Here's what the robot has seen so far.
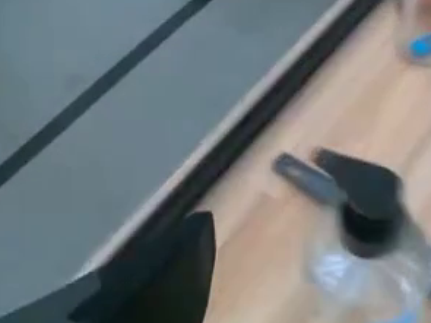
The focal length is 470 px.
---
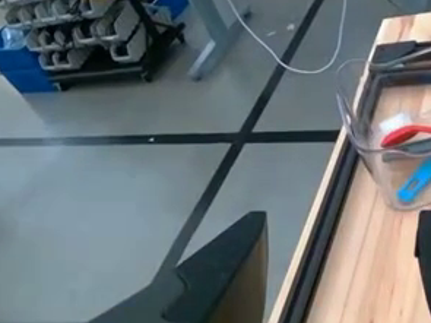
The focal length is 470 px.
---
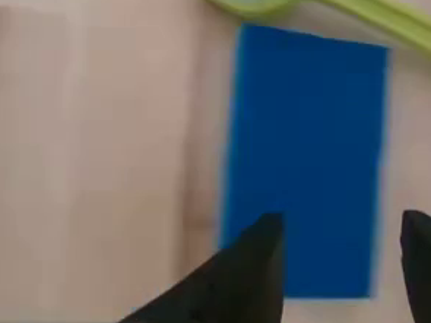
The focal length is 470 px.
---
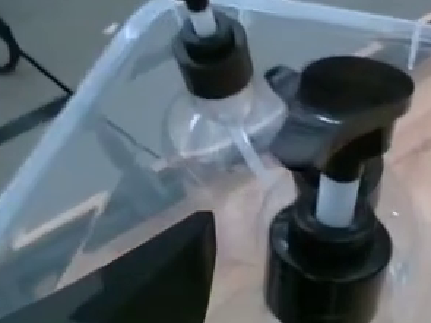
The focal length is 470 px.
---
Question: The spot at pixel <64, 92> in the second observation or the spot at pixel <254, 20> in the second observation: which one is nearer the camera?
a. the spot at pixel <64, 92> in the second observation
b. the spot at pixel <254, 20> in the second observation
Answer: b. the spot at pixel <254, 20> in the second observation

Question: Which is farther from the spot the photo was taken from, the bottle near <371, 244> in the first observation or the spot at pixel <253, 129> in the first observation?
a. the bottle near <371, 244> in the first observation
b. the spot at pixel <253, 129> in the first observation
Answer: b. the spot at pixel <253, 129> in the first observation

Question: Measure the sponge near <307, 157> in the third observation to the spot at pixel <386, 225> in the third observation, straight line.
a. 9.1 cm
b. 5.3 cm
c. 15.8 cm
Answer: b. 5.3 cm

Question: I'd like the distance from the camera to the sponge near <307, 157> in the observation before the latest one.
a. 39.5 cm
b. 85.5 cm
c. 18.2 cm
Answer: c. 18.2 cm

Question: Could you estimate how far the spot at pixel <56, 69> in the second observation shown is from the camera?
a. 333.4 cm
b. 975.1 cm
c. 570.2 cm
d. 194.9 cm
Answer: a. 333.4 cm

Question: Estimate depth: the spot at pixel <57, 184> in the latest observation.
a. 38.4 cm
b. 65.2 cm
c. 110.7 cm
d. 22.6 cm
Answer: d. 22.6 cm

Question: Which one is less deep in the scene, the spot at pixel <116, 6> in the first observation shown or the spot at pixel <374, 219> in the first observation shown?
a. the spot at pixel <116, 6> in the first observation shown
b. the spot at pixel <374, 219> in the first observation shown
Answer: b. the spot at pixel <374, 219> in the first observation shown

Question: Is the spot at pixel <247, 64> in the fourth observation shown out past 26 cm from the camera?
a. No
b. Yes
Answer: a. No

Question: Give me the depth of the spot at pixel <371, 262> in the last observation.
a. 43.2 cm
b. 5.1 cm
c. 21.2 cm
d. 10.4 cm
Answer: d. 10.4 cm

